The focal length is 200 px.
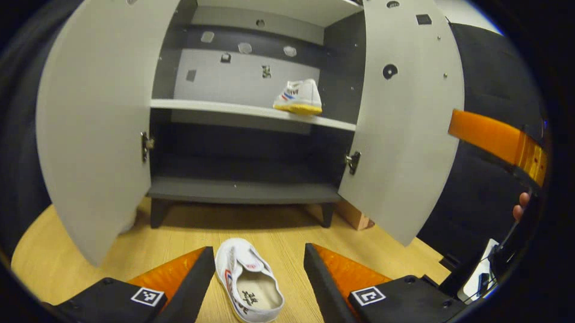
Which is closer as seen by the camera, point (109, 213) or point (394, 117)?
point (109, 213)

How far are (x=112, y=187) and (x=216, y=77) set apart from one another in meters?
0.522

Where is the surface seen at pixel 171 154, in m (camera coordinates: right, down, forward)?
(-0.372, -0.028, 0.543)

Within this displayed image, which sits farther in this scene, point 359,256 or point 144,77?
point 359,256

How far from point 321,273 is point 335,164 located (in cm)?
46.5

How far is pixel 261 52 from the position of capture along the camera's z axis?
0.567 m

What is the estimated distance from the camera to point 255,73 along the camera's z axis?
59.4cm

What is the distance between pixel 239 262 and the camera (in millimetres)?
287

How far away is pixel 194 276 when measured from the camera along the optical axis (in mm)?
92

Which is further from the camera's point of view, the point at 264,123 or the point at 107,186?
the point at 264,123

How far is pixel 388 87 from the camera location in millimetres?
349

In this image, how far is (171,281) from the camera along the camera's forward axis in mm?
79

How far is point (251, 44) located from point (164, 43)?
33.1 centimetres

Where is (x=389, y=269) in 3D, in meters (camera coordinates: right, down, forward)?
(0.278, 0.311, 0.372)

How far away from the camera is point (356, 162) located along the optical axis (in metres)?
0.448

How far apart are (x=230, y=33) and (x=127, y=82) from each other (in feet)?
1.608

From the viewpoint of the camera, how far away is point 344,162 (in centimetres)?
50.5

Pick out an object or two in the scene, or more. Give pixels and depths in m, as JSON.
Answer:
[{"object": "light wood floor", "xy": [284, 230], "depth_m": 0.489}, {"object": "shoe cabinet", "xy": [248, 110], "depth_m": 0.360}]
